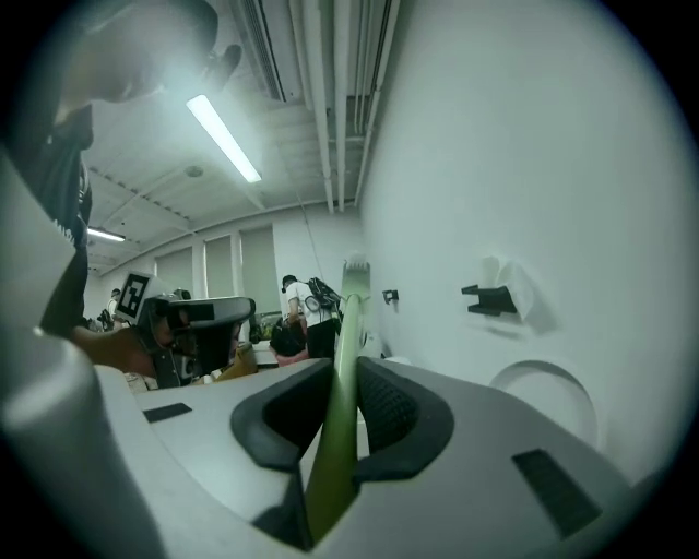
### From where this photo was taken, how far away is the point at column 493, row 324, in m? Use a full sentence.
The depth of the point at column 493, row 324 is 0.50 metres.

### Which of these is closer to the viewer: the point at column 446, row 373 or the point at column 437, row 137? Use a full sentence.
Of the point at column 437, row 137 and the point at column 446, row 373, the one nearer the lens is the point at column 437, row 137.

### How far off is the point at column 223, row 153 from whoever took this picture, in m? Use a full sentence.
The picture puts the point at column 223, row 153 at a depth of 1.20 metres.

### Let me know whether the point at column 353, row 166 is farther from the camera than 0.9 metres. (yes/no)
yes

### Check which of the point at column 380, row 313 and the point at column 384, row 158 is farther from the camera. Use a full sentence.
Comparing the point at column 380, row 313 with the point at column 384, row 158, the object at greater depth is the point at column 380, row 313.

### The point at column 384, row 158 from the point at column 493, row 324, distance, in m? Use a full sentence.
As the crow flies, the point at column 384, row 158 to the point at column 493, row 324 is 1.44 metres.

